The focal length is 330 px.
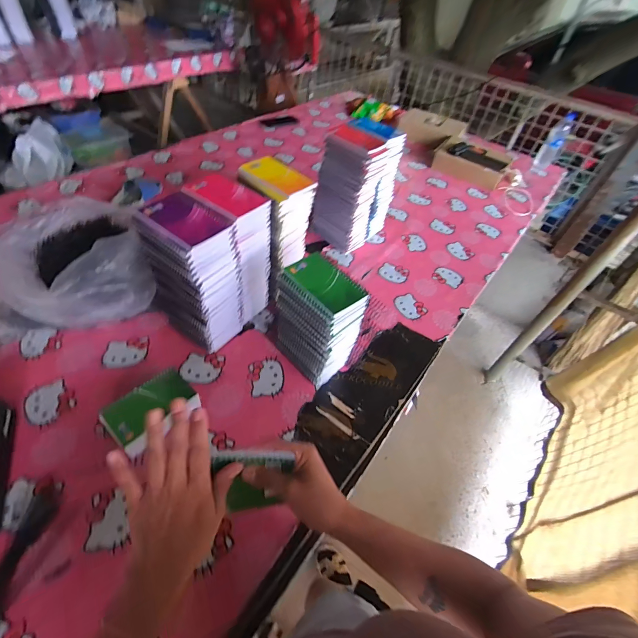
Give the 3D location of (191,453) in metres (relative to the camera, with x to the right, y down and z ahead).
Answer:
(-0.136, 0.144, 0.357)

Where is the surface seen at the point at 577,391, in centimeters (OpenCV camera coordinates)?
(130.0, 36.3, 168.4)

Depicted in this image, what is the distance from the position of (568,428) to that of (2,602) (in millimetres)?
1901

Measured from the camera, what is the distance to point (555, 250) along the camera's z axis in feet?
6.10

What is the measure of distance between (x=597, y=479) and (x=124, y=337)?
4.803 ft

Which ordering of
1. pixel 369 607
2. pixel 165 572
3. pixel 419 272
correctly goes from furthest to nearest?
pixel 419 272
pixel 369 607
pixel 165 572

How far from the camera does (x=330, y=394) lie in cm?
68.3

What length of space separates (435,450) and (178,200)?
4.968 ft

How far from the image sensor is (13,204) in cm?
98.8

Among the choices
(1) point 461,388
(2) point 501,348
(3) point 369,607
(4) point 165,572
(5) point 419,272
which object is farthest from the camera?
(2) point 501,348

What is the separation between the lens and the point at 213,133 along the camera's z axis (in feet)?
4.86

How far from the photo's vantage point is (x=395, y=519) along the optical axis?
1.46 meters

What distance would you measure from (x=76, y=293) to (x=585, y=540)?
142.1 cm

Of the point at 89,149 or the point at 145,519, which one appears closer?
the point at 145,519

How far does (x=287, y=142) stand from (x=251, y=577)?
1522 millimetres

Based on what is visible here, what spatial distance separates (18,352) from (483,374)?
6.634 ft

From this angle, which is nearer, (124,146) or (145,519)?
(145,519)

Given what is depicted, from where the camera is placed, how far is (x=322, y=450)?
0.60 metres

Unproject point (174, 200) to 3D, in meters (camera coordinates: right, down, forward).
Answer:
(-0.243, -0.199, 0.563)

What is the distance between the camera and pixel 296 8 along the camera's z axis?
179.3 centimetres

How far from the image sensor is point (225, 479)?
1.214ft

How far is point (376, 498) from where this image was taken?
58.79 inches

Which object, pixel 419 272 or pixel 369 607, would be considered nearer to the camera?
pixel 369 607
